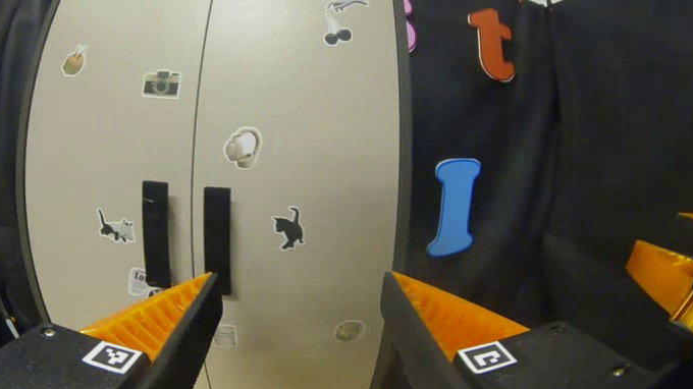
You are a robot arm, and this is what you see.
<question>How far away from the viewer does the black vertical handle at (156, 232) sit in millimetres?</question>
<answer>320mm</answer>
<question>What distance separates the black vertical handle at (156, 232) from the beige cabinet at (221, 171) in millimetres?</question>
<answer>111mm</answer>
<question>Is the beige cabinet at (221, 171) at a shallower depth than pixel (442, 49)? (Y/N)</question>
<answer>Y</answer>
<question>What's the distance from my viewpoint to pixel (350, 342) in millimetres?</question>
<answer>411mm</answer>
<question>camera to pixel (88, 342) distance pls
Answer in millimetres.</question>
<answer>65mm</answer>
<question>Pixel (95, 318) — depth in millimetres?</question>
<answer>332mm</answer>
